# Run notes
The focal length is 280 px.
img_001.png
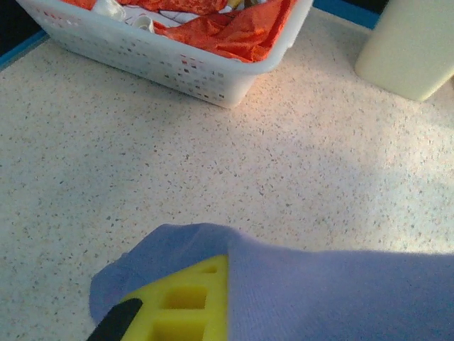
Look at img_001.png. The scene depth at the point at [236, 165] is 32.8 cm.
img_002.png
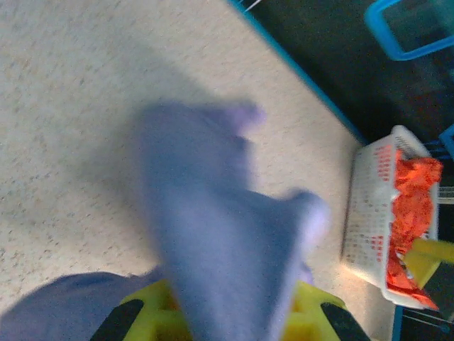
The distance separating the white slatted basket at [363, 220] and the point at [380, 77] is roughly 28.4 cm.
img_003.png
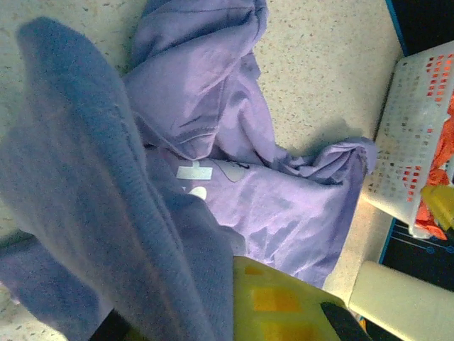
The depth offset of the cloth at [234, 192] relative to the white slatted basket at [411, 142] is -19.8 cm.
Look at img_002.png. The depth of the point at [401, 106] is 58.0 cm.
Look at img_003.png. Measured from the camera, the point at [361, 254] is 62.2 cm away.
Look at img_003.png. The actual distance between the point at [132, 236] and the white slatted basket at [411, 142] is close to 51.8 cm.
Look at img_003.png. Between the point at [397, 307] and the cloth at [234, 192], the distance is 53.1 cm.
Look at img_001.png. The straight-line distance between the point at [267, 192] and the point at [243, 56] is 15.7 cm.
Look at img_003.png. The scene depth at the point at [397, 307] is 56.4 cm.
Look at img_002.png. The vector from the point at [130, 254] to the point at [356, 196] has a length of 48.5 cm.
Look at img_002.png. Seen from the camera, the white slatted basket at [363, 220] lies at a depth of 56.3 cm.
